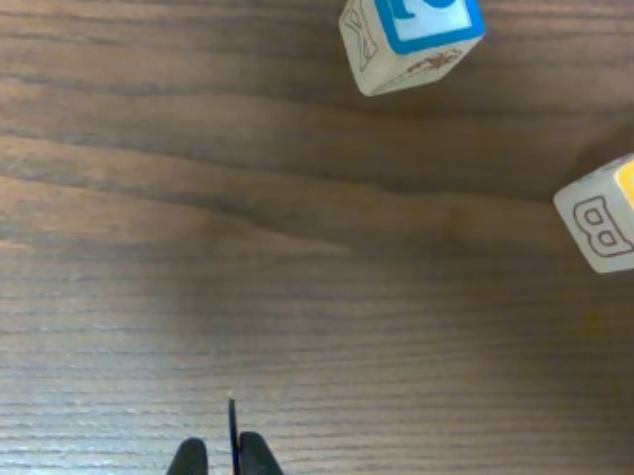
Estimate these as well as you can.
Q1. Is the spot at pixel (x=460, y=396) at less than 100 mm from the camera? Write 1 for yes and 0 for no.
A1. 0

Q2. What depth would a depth sensor at the camera report for the spot at pixel (x=120, y=229) (millimetres)?
A2. ~187 mm.

Q3. Straight-line distance, the spot at pixel (x=120, y=229) to the spot at pixel (x=457, y=12) (millimetres)?
A3. ~119 mm.

Q4. Estimate depth: the spot at pixel (x=335, y=324). [millimetres]
A4. ~197 mm.

